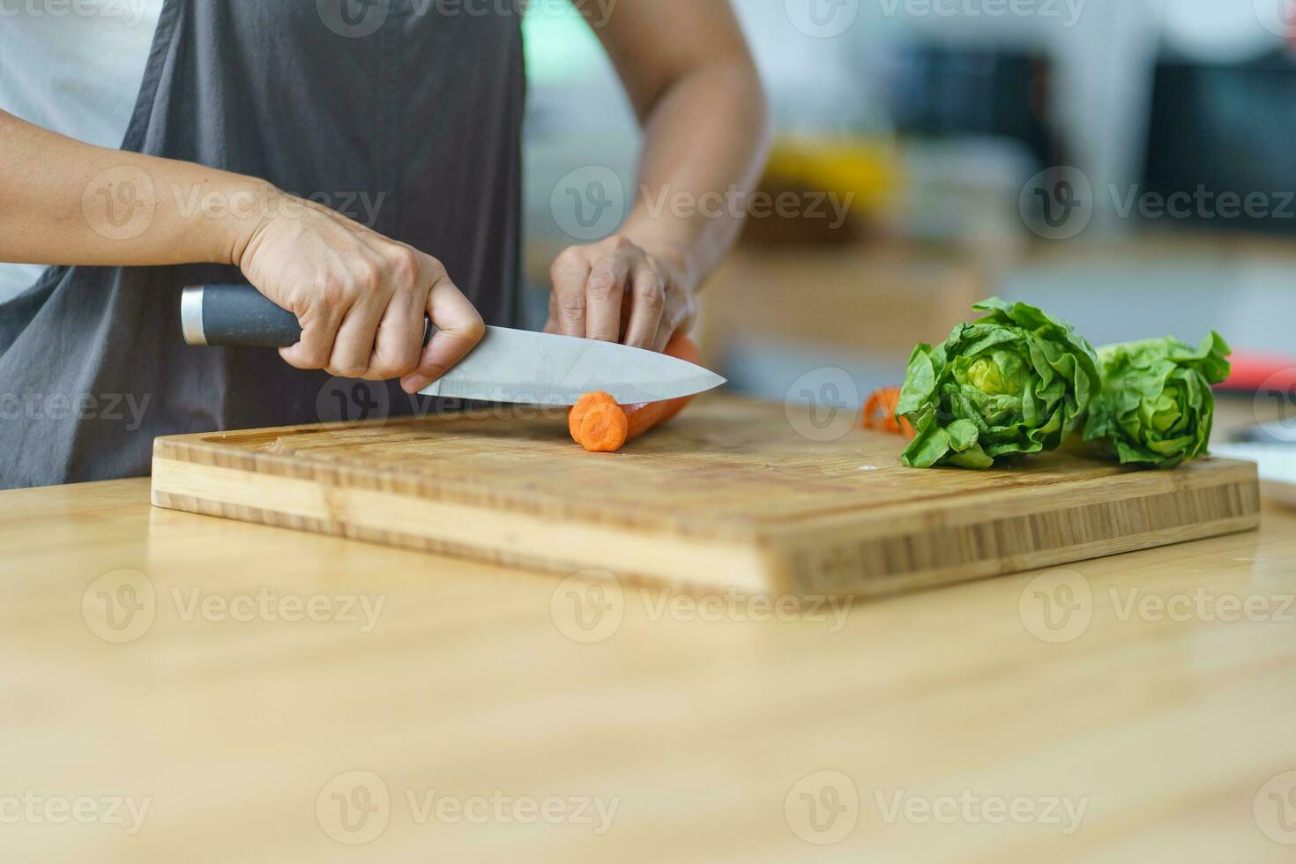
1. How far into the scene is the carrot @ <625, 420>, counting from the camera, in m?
I'd say 1.114 m.
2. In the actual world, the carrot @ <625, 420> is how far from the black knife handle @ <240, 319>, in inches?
It comes to 8.8 in.
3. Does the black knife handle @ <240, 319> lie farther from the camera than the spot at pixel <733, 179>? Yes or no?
No
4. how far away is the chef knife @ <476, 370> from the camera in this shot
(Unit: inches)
I'd say 44.7 in.
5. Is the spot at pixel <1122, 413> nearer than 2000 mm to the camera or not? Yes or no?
Yes
